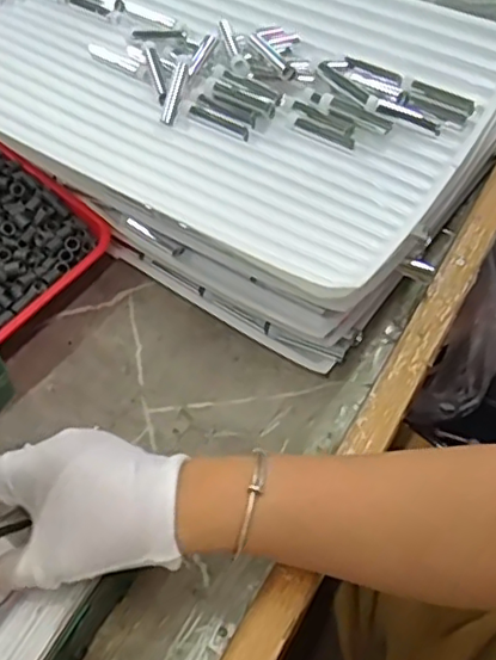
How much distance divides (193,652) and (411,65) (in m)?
0.490

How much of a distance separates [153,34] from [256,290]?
27.8cm

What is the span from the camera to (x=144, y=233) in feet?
1.899

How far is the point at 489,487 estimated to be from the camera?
36.4cm

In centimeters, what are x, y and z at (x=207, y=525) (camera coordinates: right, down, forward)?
(-2.2, 10.6, 38.0)

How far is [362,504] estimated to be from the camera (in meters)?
0.379

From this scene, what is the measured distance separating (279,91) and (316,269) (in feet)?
0.662

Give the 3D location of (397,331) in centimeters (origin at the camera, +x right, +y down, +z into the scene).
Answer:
(12.2, 0.1, 56.9)

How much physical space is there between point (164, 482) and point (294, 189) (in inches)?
9.89

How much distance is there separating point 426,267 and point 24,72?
38.7 cm

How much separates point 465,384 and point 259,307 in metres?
0.448

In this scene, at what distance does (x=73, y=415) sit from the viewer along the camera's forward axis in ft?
1.735

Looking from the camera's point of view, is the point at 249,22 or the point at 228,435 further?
the point at 249,22

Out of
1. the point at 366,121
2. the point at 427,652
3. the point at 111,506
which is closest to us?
the point at 111,506

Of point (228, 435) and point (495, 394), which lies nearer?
point (228, 435)

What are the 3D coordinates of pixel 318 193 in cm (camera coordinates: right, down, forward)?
(5.3, -10.3, 52.2)

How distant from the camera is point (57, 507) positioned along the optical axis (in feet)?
1.205

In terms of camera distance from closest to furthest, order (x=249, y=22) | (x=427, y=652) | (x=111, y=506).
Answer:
(x=111, y=506) < (x=427, y=652) < (x=249, y=22)

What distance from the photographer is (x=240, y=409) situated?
52.3 centimetres

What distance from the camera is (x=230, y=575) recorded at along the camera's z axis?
18.00 inches

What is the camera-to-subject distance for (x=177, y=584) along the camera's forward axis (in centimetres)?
45.4

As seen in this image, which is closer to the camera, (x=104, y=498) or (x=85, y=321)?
(x=104, y=498)

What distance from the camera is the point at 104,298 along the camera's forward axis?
0.586 metres
